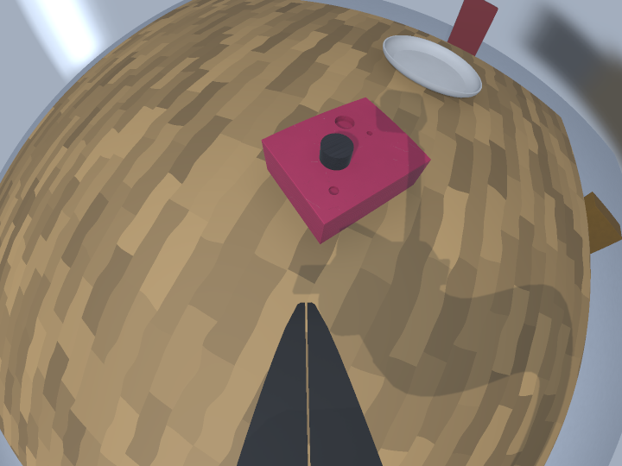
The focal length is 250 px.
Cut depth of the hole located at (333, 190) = 0.3 centimetres
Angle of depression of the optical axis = 69 deg
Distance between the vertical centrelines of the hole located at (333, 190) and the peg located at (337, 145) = 3.2 centimetres
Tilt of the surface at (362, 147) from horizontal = 0 deg
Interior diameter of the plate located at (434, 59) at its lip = 17.9 centimetres
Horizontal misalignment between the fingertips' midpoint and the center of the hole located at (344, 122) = 16.4 centimetres
